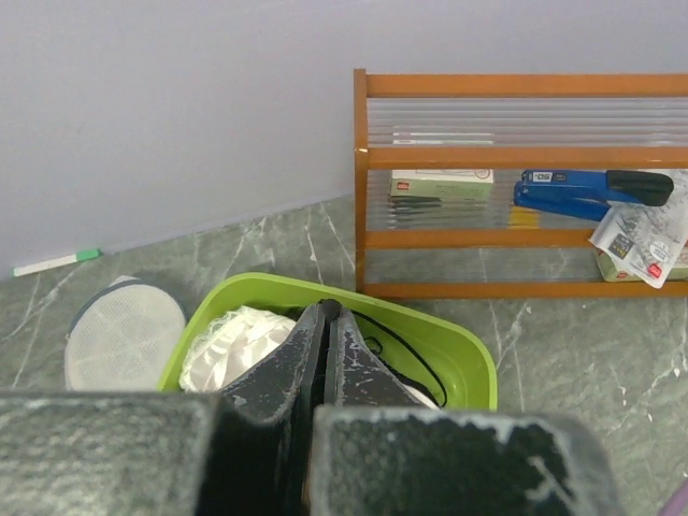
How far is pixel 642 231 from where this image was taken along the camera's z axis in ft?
1.578

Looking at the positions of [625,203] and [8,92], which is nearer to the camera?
[8,92]

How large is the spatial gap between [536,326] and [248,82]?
47.2cm

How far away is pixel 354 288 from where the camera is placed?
644 mm

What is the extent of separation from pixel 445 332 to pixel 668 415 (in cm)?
29.7

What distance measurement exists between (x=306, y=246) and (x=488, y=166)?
1.152 ft

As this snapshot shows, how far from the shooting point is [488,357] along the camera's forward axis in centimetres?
51.4

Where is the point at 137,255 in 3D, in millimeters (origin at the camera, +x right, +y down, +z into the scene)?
(-303, -4, 684)

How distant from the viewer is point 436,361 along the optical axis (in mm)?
580

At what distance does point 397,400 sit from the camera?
0.077 m

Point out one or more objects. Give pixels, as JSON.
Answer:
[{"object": "flat mesh disc", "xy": [124, 340]}]

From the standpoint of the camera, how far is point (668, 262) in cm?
46.7

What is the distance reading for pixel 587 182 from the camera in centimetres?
47.9

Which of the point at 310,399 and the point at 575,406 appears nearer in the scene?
the point at 310,399

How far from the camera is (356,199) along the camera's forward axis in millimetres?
420

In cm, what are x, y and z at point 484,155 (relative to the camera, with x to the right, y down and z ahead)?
(11.6, -8.5, 38.1)

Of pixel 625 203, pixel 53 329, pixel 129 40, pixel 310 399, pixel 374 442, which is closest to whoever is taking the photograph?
pixel 374 442
